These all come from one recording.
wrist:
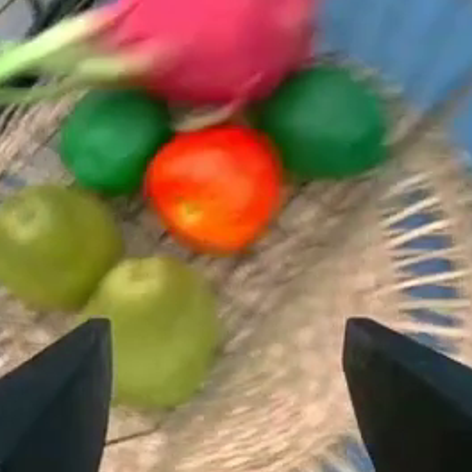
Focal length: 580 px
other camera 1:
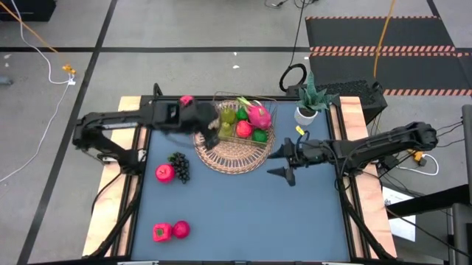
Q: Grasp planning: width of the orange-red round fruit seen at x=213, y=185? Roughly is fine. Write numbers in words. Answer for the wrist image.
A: Seven centimetres.
